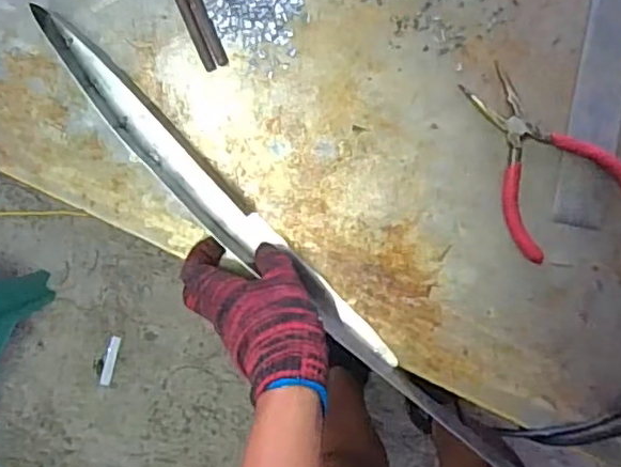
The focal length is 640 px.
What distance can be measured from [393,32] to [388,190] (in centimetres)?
13.2

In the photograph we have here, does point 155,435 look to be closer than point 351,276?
No

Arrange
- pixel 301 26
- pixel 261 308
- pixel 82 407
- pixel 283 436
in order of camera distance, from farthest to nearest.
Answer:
pixel 82 407 → pixel 301 26 → pixel 261 308 → pixel 283 436

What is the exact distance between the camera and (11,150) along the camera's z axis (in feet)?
1.80

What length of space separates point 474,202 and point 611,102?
0.13 meters

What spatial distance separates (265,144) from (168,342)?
899mm

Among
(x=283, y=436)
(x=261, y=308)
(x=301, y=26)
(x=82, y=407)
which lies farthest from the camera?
(x=82, y=407)

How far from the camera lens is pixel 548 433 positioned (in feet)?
1.87

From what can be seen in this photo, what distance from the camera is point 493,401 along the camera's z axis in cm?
55.9

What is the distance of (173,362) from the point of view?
53.32 inches

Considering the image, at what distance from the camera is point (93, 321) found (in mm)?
1318

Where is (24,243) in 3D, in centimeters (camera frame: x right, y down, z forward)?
(-61.6, 2.2, 133.4)

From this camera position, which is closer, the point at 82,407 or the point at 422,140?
the point at 422,140

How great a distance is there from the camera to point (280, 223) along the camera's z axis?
548 mm

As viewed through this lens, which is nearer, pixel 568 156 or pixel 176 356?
pixel 568 156

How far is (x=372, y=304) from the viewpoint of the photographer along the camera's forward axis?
553mm

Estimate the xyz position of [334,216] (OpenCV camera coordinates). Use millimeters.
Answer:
(18, -16, 546)

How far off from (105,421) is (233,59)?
1037mm

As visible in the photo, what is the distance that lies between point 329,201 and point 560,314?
20.3 centimetres

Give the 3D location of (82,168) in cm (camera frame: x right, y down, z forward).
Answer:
(-20.1, -5.7, 54.6)

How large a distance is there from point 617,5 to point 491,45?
0.330 ft

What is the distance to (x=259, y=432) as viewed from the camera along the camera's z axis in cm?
44.0

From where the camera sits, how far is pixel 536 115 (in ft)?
1.73
